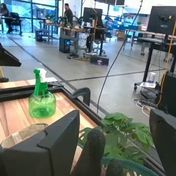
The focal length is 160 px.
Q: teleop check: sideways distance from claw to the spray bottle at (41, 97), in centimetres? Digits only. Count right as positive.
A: -20
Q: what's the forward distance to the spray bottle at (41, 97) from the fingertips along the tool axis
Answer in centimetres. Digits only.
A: 36
